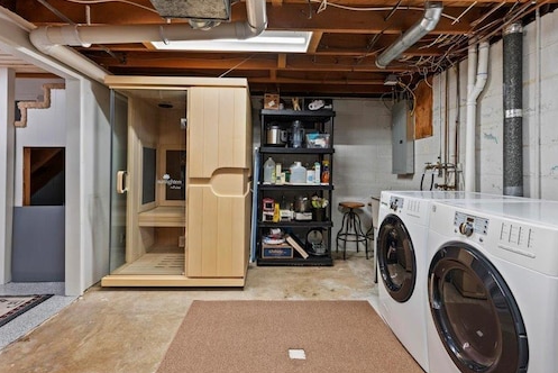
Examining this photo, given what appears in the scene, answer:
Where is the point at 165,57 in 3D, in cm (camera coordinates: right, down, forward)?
(-115, -131, 292)

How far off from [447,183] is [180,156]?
104 inches

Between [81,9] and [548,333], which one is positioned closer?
[548,333]

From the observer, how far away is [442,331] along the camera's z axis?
1517mm

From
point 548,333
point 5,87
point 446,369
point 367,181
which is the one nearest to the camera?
point 548,333

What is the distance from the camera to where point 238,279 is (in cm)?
284

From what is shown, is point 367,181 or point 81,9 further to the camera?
point 367,181

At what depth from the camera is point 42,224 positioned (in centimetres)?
299

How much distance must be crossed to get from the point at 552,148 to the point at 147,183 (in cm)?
341

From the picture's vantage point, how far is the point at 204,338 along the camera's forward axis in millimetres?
2073

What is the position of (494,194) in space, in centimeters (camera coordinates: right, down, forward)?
(151, 5, 210)

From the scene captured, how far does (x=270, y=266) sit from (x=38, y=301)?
217 cm

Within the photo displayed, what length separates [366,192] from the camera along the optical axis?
4.12m

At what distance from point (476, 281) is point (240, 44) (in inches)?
90.4

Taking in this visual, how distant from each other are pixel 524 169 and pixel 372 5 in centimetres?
155

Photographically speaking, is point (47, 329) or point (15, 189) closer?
point (47, 329)

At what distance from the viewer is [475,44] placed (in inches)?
90.6

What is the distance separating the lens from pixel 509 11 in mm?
1925

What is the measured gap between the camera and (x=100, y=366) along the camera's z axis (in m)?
1.80

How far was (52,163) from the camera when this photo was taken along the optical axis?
11.1 feet

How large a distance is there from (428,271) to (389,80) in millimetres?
2446

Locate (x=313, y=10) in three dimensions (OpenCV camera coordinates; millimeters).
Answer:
(249, -1262, 2047)

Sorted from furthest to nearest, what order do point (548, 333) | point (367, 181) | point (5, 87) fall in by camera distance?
1. point (367, 181)
2. point (5, 87)
3. point (548, 333)
